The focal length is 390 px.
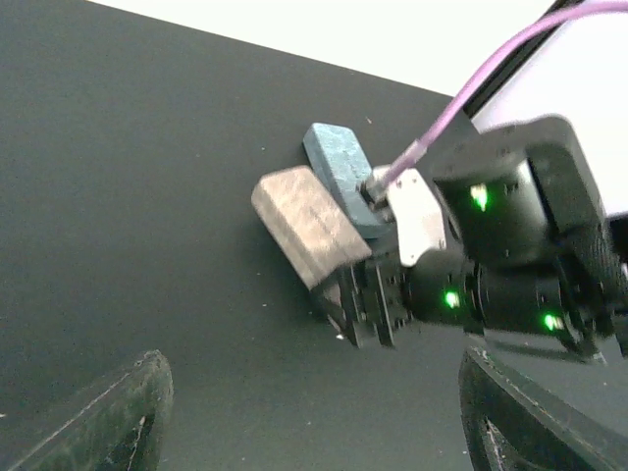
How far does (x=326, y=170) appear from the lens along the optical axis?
0.462 meters

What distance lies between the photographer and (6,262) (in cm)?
27.9

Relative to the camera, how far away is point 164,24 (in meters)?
0.526

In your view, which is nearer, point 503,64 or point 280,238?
point 280,238

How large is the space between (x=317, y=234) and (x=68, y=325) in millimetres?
210

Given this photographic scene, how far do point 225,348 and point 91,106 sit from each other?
0.286m

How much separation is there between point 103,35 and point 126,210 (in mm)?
262

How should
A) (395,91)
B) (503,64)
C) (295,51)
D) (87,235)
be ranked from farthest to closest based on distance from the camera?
(503,64), (395,91), (295,51), (87,235)

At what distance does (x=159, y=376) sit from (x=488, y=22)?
83.3 cm

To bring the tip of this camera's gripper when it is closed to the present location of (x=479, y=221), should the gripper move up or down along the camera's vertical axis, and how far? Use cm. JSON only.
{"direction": "up", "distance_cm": 4.2}

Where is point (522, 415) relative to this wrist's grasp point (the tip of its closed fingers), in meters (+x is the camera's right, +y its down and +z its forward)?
(0.036, -0.002, -0.029)

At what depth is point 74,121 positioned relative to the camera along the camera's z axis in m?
0.373

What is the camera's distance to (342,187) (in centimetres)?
44.3

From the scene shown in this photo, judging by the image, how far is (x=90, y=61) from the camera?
0.426 m

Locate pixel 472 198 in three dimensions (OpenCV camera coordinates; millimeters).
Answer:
(78, -20, 189)

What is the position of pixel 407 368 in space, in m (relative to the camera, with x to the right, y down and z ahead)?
(0.093, 0.131, 0.385)

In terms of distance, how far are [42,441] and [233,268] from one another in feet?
1.006

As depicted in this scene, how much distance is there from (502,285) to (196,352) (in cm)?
22.8

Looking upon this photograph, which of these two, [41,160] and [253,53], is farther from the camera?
[253,53]

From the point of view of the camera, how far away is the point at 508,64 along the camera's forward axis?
0.789 m

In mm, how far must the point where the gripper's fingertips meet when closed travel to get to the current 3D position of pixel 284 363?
248

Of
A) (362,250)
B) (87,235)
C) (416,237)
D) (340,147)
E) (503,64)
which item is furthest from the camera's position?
(503,64)

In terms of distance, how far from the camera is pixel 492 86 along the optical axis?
2.705 ft

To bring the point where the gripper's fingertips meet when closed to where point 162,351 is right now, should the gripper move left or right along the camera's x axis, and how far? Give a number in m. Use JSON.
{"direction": "left", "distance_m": 0.117}

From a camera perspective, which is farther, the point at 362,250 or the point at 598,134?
the point at 598,134

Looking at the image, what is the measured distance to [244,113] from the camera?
0.493 meters

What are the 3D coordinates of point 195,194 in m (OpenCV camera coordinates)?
(-0.121, -0.044, 0.388)
